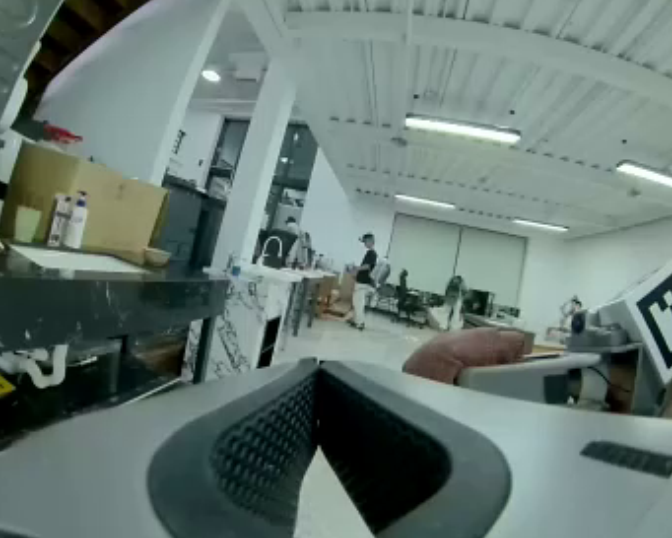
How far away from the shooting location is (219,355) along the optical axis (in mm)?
1723

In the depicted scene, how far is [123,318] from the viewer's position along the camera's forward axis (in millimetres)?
664

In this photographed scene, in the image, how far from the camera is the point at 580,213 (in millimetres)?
4344

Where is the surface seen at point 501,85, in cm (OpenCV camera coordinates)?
(160.4, -166.6, 230.0)

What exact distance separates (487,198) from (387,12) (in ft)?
11.98

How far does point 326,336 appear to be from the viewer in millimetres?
3953

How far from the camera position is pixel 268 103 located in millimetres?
2228

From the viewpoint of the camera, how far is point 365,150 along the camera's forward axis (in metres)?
4.37

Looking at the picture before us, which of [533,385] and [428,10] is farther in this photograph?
[428,10]

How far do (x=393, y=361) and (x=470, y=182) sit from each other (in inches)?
125.20

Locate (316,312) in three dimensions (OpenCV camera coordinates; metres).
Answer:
(-0.316, 0.712, 4.875)

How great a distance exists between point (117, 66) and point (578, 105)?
4031 mm

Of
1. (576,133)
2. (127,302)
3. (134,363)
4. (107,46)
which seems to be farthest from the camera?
(576,133)

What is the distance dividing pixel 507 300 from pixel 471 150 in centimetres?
274.3

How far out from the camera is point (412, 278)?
5.09m

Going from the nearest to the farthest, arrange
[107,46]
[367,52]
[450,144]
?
[107,46]
[367,52]
[450,144]

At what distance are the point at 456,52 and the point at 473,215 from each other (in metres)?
3.33

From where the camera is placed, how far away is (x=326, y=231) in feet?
16.18

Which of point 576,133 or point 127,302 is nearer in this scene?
point 127,302

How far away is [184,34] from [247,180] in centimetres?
117.1

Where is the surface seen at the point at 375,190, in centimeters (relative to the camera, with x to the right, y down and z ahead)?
(66.8, -130.2, 481.6)

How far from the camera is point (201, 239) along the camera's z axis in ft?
8.09

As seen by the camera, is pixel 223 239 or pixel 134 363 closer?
pixel 134 363
